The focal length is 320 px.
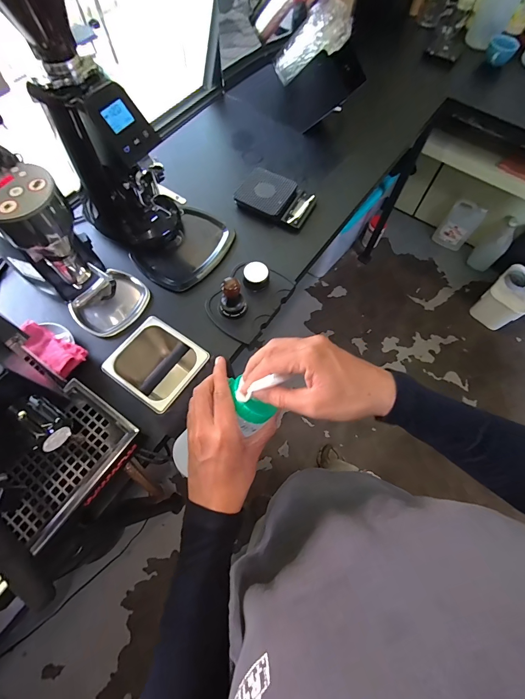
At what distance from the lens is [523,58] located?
1144 millimetres

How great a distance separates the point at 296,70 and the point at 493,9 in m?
0.880

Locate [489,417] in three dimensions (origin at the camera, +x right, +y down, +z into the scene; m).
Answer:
(0.222, 0.067, 0.315)

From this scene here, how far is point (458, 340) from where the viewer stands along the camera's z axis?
1761 mm

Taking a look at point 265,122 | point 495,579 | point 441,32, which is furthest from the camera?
point 441,32

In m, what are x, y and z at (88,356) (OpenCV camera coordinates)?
(-0.373, 0.015, 0.690)

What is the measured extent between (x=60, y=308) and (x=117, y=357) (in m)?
0.199

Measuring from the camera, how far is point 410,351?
173.0cm

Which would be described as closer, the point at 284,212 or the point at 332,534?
the point at 332,534

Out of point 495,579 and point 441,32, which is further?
point 441,32

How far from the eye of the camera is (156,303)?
30.12 inches

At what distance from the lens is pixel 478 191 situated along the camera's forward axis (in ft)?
5.528

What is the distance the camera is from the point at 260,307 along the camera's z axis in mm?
752

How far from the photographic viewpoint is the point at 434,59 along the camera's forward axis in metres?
1.220

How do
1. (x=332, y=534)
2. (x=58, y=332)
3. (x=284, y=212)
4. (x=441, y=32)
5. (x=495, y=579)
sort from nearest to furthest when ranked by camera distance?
(x=495, y=579)
(x=332, y=534)
(x=58, y=332)
(x=284, y=212)
(x=441, y=32)

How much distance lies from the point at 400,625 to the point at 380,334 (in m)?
1.697

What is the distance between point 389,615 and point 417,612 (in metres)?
0.017

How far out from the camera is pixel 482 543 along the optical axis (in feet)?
0.711

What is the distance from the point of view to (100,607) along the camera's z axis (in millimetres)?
1242

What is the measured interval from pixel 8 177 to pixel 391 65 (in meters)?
1.501

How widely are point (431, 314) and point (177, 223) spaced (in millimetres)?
1531

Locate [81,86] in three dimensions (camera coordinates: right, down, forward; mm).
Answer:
(-308, -447, 546)

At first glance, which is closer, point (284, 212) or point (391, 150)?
point (284, 212)
